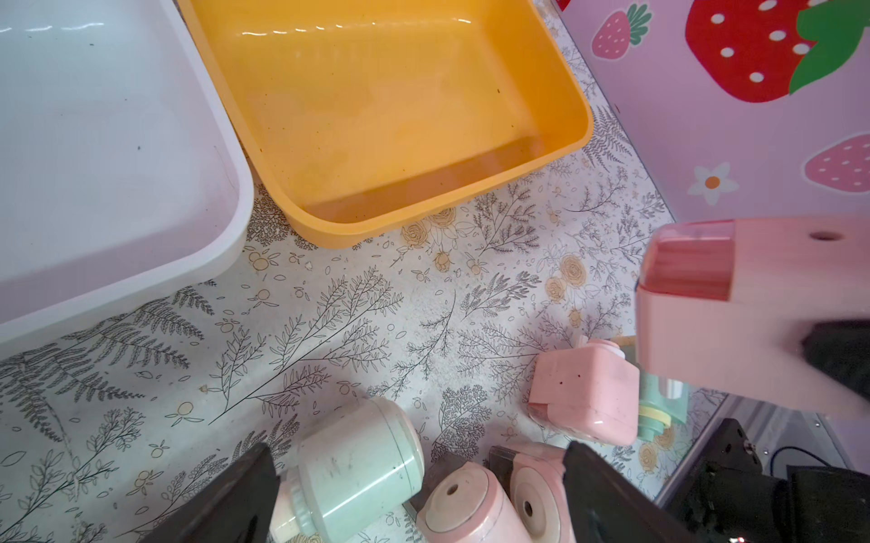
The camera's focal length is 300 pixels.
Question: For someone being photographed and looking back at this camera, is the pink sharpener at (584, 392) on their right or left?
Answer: left

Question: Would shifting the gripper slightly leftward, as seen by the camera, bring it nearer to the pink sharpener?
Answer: no

